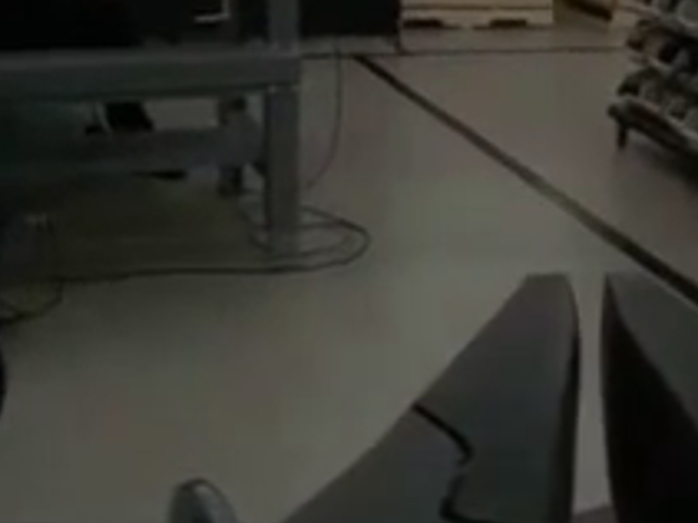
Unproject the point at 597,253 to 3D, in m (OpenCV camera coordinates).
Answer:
(0.618, -0.019, 2.625)

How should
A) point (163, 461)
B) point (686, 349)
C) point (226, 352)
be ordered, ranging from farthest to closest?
point (226, 352) → point (163, 461) → point (686, 349)

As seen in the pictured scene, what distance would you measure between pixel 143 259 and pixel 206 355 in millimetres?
482

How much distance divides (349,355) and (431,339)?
0.179m

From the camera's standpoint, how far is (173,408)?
6.555ft

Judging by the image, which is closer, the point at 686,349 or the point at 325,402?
the point at 686,349

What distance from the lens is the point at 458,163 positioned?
3.193m

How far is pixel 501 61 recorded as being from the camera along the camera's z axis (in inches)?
168.98

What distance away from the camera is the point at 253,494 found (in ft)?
5.835

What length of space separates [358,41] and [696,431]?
4.605 m

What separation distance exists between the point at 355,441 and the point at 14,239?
115.2 cm

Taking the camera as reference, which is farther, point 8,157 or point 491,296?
point 8,157

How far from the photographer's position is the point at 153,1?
2.660 meters

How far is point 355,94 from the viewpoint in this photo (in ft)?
12.649

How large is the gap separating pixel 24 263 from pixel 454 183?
115.7 centimetres

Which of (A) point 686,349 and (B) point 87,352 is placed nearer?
(A) point 686,349

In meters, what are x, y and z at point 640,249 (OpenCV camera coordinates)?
(0.733, -0.027, 2.641)

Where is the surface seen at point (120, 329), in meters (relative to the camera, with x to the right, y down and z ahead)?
(-0.448, 0.130, 2.266)

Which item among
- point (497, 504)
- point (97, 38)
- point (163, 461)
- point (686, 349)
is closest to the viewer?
point (497, 504)

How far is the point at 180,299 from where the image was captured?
238.8 centimetres

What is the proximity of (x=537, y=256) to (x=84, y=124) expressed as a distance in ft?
4.333

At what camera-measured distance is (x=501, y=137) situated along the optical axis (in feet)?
11.266

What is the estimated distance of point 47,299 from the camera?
2374mm
